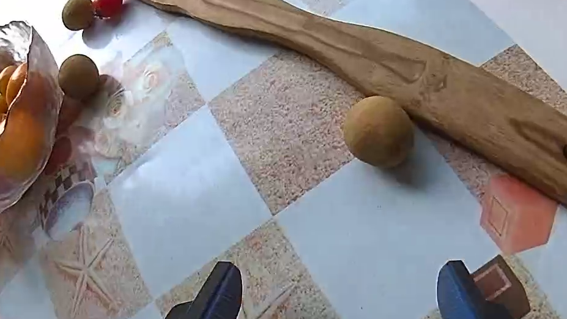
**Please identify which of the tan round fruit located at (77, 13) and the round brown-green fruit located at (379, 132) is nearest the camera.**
the round brown-green fruit

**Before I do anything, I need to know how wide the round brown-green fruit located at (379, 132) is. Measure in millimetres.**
About 26 mm, judging by the image.

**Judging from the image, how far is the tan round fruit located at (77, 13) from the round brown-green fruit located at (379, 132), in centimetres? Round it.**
21 cm or so.

